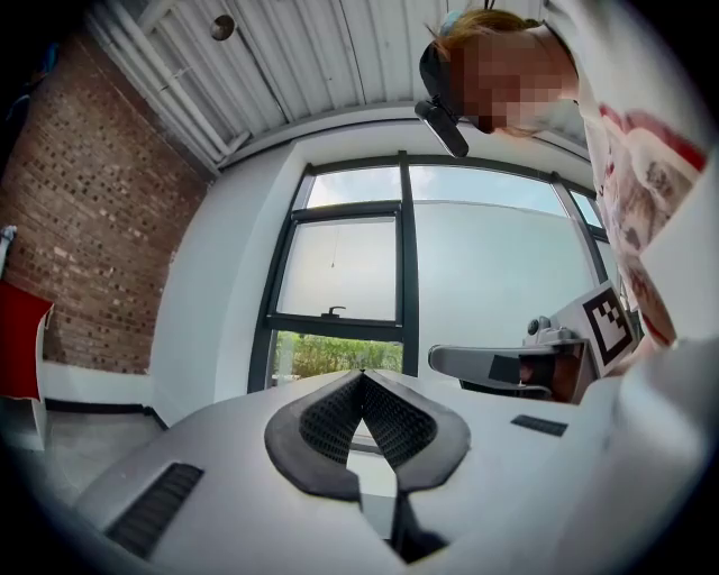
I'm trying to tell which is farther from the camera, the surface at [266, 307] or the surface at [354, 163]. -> the surface at [354, 163]
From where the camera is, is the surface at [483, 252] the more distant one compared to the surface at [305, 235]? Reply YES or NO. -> NO
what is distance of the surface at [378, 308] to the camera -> 94 cm
